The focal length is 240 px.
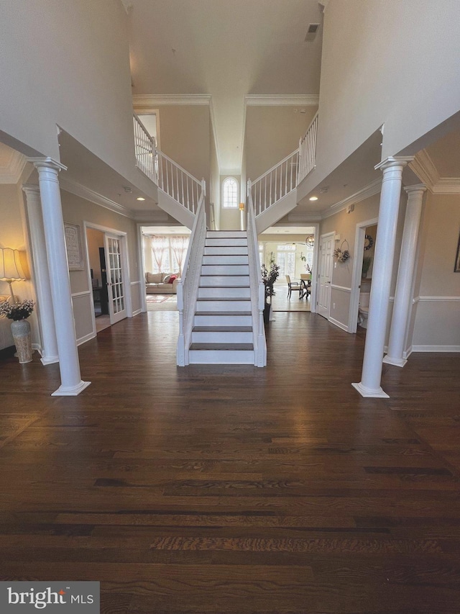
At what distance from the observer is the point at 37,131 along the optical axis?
2078 millimetres

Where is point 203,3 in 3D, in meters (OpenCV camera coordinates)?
(-0.41, -4.63, 3.74)

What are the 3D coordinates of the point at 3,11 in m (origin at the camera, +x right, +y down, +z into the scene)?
(-1.64, -2.14, 1.77)

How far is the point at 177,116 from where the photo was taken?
6047mm

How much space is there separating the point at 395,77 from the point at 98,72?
3.21 metres

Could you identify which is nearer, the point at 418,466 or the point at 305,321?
the point at 418,466

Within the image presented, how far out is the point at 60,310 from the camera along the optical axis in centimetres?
252

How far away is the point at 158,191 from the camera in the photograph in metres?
5.02

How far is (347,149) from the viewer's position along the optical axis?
9.41 ft

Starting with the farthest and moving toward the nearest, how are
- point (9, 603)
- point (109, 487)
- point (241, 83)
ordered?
point (241, 83) > point (109, 487) > point (9, 603)

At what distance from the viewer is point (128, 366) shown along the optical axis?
10.9 ft

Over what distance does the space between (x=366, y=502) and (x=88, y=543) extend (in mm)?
1531

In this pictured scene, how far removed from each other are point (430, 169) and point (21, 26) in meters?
4.21

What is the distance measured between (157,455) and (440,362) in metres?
3.88

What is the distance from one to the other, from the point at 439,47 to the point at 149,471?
3.48 meters

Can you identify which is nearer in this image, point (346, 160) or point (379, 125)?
point (379, 125)

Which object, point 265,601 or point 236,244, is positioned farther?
point 236,244

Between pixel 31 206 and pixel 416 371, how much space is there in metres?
5.51

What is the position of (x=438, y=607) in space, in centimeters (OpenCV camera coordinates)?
(86, 124, 101)

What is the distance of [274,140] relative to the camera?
620 centimetres

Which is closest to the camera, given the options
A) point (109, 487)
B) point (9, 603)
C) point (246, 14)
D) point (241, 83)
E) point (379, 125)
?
point (9, 603)

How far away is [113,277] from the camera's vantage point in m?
5.63

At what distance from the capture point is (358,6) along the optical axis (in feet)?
8.68
